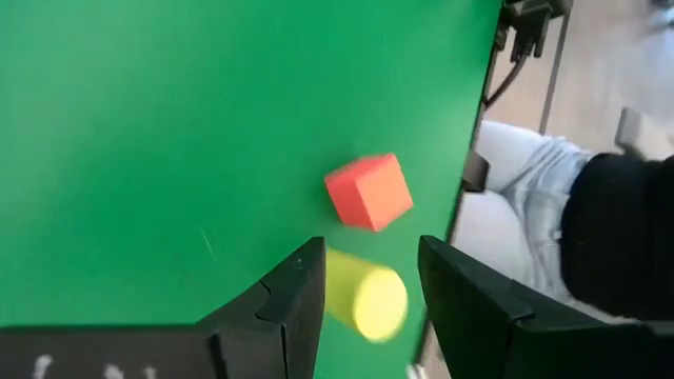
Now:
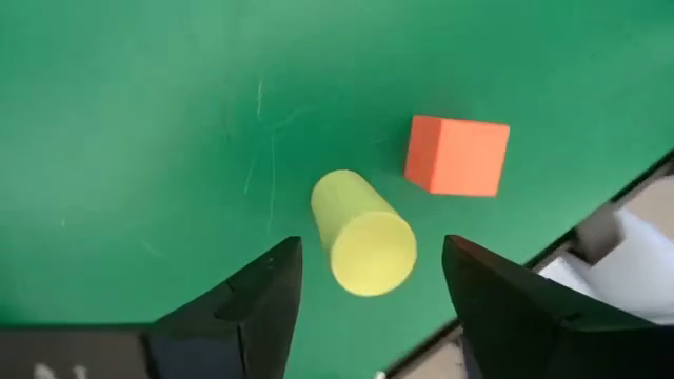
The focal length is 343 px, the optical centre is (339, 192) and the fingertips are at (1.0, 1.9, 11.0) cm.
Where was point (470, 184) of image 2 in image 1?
[395, 206]
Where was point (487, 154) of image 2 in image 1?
[392, 178]
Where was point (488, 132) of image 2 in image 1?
[383, 162]
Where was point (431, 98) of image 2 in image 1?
[328, 157]
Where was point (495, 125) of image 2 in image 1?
[384, 156]
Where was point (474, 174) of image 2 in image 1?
[393, 196]
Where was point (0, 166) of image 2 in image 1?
out of view
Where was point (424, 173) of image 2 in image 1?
[361, 216]
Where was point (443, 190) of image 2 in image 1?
[381, 222]
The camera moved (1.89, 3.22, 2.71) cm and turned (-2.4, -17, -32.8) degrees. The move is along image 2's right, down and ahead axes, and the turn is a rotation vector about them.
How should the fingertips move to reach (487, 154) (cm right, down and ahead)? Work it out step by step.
Match in image 1: (392, 178)
Lens distortion: small
Without the rotation = (392, 178) rotated by (2.4, 17, 32.8) degrees = (502, 227)
Shift in y = 227 - 154 = 73 px
Pixels from centre = 227 - 192 = 35 px
Depth = (focal length × move down - pixels from centre × move ahead) / shift = (343 × 3.22 - 35 × 2.71) / 73 = (1104.46 - 94.85) / 73 = 1009.61 / 73 = 13.8 cm
Right of the camera = (x - centre x) × depth / focal length = (487 - 339) × 13.8 / 343 = 6.0 cm
Down from the camera = (y - centre y) × depth / focal length = (154 - 192) × 13.8 / 343 = -1.5 cm
From the fingertips = (right, down, depth) - fingertips = (6.0, -1.5, 13.8) - (1.0, 1.9, 11.0) = (5.0, -3.4, 2.8) cm
Between the fingers? no
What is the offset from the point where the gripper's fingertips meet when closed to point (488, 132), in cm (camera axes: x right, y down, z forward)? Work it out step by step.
Match in image 1: (383, 162)
Lens distortion: small
Without the rotation = (383, 162) rotated by (2.4, 17, 32.8) degrees = (503, 207)
Shift in y = 207 - 132 = 75 px
Pixels from centre = 207 - 192 = 15 px
Depth = (focal length × move down - pixels from centre × move ahead) / shift = (343 × 3.22 - 15 × 2.71) / 75 = (1104.46 - 40.65) / 75 = 1063.81 / 75 = 14.2 cm
Right of the camera = (x - centre x) × depth / focal length = (488 - 339) × 14.2 / 343 = 6.2 cm
Down from the camera = (y - centre y) × depth / focal length = (132 - 192) × 14.2 / 343 = -2.5 cm
From the fingertips = (right, down, depth) - fingertips = (6.2, -2.5, 14.2) - (1.0, 1.9, 11.0) = (5.2, -4.4, 3.2) cm
Between the fingers? no
